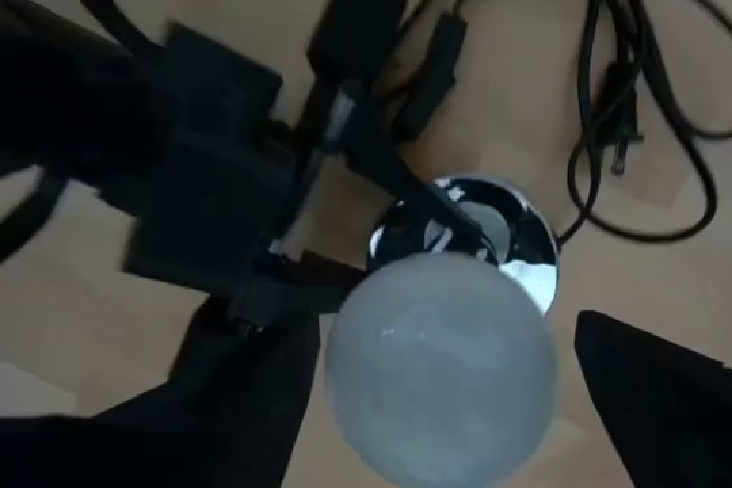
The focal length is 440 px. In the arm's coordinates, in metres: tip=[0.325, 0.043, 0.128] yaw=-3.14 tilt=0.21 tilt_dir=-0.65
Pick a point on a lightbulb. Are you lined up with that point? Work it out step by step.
Lightbulb: pixel (397, 384)
Where the gripper would land: (468, 224)
Offset right in the image ≈ -0.010 m
Offset up in the image ≈ -0.007 m
Image right, in the arm's axes = (cos(yaw), sin(yaw)) = (cos(-3.14), sin(-3.14)) = (-1.000, -0.002)
Image up, in the arm's axes = (-sin(yaw), cos(yaw)) = (0.002, -1.000)
Move = offset right × image right + offset up × image up = -0.010 × (-1.000, -0.002) + (-0.007) × (0.002, -1.000) = (0.010, 0.007) m
New position = tip + move = (0.325, 0.043) + (0.010, 0.007) = (0.335, 0.050) m
Distance to move = √(0.010² + 0.007²) = 0.012 m
Lined up (within 0.02 m)? 0.012 < 0.02, so yes
